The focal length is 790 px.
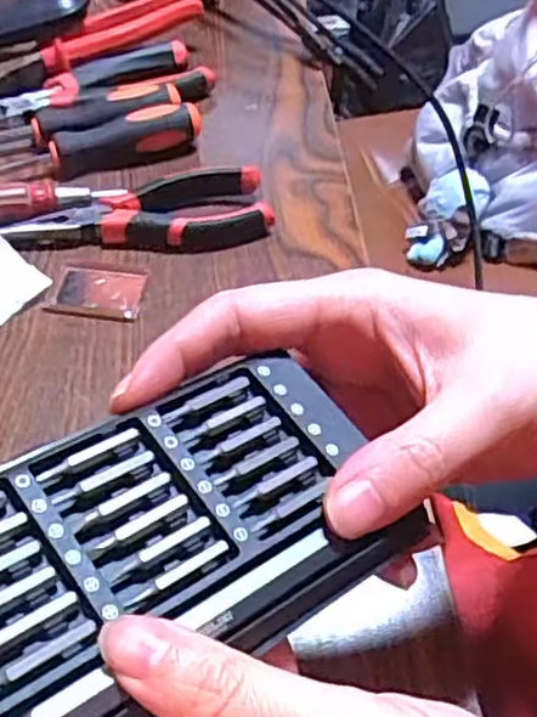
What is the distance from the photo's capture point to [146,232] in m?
0.444

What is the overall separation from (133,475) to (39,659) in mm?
47

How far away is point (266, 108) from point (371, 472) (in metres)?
0.423

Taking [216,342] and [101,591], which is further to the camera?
[216,342]

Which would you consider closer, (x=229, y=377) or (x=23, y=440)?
(x=229, y=377)

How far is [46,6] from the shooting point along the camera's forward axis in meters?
0.542

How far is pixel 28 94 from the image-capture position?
1.721 feet

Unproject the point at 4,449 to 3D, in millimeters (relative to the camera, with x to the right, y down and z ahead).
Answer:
(-121, 41, 353)

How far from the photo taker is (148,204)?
45.2cm

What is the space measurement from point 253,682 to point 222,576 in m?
0.033

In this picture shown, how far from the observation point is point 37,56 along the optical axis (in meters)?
0.542

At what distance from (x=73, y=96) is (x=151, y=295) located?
0.193m

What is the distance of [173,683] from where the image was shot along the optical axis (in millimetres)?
139

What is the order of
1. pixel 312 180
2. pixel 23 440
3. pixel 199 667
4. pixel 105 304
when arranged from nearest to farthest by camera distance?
pixel 199 667, pixel 23 440, pixel 105 304, pixel 312 180

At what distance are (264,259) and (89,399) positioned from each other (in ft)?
0.437

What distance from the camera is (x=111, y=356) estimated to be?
39.5cm

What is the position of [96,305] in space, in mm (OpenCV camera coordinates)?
(-91, -28, 417)

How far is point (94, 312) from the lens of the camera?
0.415 meters

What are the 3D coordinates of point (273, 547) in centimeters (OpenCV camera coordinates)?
(0.1, 4.3, 17.6)

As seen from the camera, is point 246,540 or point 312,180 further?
point 312,180

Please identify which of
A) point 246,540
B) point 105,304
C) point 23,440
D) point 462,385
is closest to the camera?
point 246,540

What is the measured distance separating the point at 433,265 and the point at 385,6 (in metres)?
0.972

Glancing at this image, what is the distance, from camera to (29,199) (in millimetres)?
449
